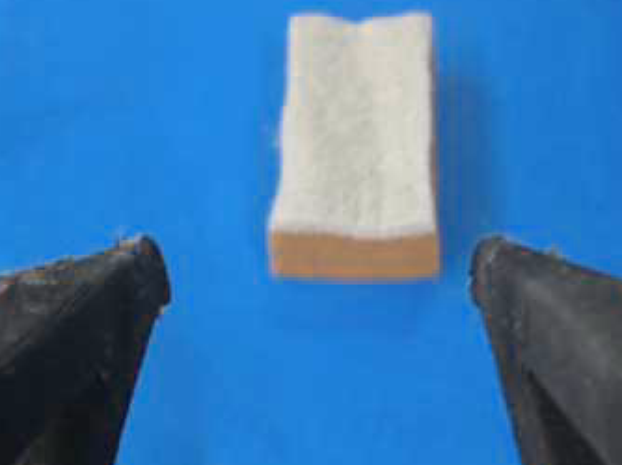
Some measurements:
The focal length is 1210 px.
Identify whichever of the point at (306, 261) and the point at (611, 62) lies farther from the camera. point at (611, 62)
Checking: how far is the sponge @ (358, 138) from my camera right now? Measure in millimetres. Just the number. 425
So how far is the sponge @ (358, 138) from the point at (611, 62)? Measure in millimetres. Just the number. 120
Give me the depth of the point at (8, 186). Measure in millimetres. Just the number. 448
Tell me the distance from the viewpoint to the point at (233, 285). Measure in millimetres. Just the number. 414
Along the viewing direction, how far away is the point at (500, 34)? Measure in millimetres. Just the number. 491
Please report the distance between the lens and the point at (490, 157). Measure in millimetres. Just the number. 447
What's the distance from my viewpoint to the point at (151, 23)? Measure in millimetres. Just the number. 504
